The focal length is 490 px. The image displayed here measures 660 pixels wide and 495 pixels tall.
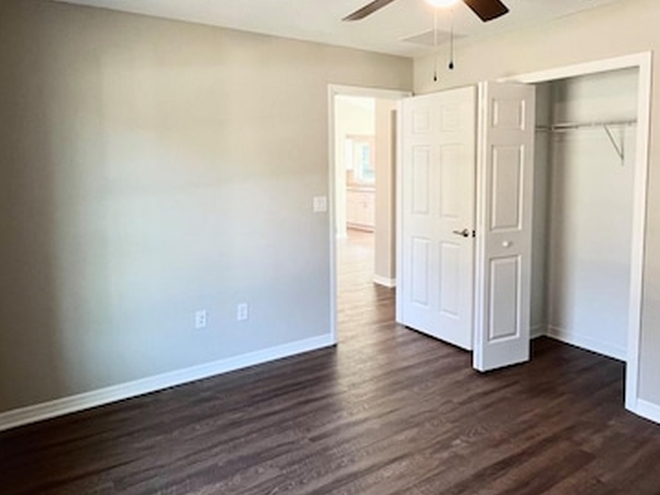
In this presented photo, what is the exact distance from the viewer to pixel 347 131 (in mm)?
10510

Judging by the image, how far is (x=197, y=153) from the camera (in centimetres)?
324

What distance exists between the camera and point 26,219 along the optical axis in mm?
2763

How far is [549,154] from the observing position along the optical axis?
161 inches

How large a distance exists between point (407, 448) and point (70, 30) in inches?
119

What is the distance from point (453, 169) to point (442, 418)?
1.77m

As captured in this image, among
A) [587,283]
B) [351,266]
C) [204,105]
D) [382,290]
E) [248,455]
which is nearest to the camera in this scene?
[248,455]

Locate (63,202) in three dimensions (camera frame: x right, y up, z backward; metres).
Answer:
(-1.59, 0.28, -2.85)

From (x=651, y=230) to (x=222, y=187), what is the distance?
2688 millimetres

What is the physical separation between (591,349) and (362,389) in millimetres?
2000

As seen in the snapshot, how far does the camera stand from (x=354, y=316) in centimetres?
484

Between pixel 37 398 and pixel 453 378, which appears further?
pixel 453 378

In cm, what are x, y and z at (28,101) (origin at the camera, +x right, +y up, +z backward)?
(-172, 84, -267)

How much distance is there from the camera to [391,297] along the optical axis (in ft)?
17.8

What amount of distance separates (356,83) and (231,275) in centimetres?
185

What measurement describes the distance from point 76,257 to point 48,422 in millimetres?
969

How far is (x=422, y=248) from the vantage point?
413 cm

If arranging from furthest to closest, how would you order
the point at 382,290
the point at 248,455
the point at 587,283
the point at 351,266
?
the point at 351,266 > the point at 382,290 > the point at 587,283 > the point at 248,455

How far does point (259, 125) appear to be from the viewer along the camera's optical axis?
11.4 ft

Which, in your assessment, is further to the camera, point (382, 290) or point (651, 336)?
point (382, 290)

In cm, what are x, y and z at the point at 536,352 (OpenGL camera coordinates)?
(162, -81, -399)

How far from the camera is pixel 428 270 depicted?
412 centimetres

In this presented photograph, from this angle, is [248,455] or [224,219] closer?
[248,455]
